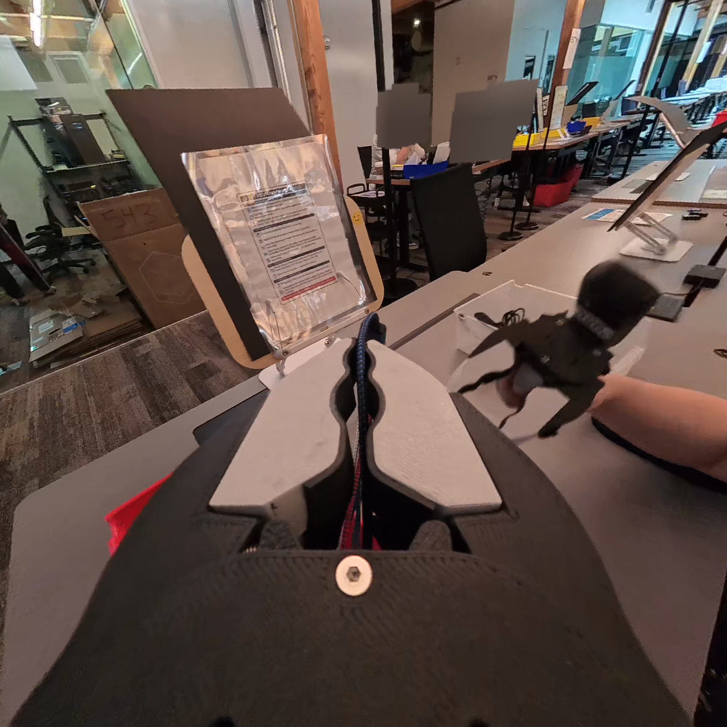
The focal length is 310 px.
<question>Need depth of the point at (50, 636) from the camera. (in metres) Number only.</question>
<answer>0.36</answer>
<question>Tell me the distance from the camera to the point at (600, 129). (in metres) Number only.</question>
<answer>4.07</answer>
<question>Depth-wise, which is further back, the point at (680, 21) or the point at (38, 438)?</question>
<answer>point at (680, 21)</answer>
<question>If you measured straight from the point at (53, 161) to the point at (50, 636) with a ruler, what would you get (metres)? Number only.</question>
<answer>6.44</answer>
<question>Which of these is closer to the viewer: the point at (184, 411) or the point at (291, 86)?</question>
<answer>point at (184, 411)</answer>
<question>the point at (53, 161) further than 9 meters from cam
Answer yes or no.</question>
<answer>no</answer>
